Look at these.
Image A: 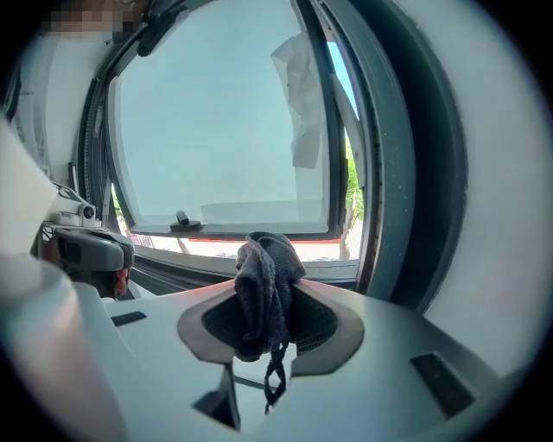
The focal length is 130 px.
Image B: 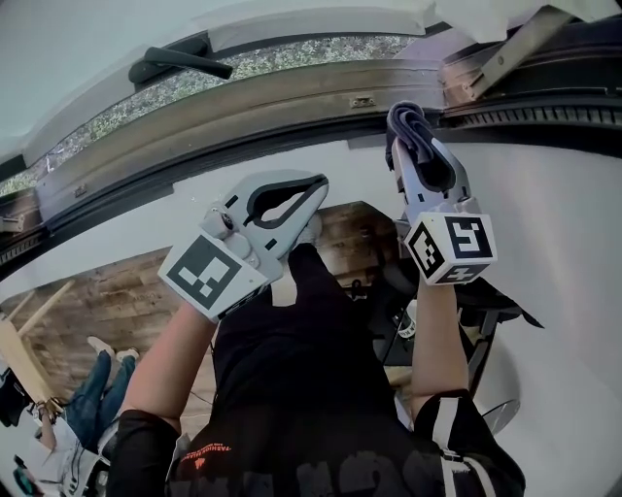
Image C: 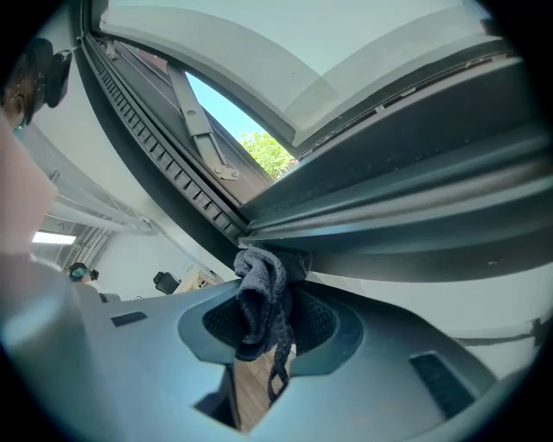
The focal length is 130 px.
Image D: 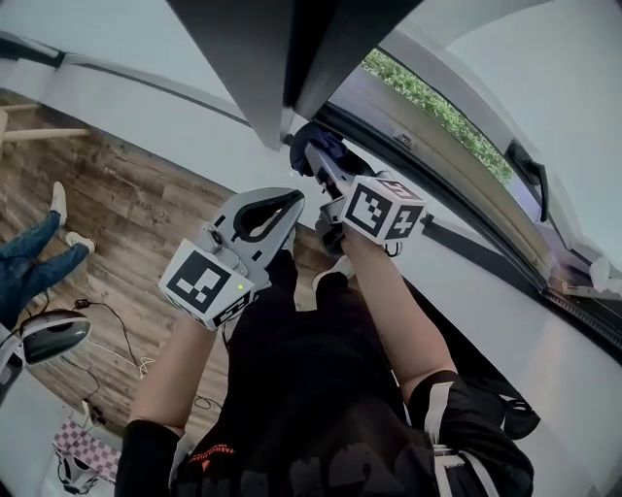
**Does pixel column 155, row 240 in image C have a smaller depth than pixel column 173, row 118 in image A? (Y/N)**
N

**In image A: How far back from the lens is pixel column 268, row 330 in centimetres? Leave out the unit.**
7.3

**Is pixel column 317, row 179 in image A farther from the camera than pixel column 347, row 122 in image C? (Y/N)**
Y

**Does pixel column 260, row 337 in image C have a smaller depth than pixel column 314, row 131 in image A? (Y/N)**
Y

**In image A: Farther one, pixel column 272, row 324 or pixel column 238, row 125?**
pixel column 238, row 125

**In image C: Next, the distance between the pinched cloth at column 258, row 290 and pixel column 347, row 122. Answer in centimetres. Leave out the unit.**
19.4

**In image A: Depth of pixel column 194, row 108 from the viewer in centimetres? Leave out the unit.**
23.3

